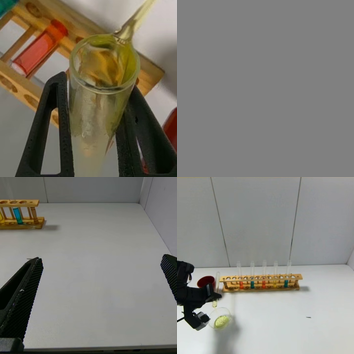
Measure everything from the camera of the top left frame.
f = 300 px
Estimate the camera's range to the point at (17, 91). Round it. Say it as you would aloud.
twenty-five centimetres

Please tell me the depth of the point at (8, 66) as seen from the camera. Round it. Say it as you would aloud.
twenty-three centimetres

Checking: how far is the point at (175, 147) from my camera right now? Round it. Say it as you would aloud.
twenty-one centimetres

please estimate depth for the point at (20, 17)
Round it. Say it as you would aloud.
thirty centimetres

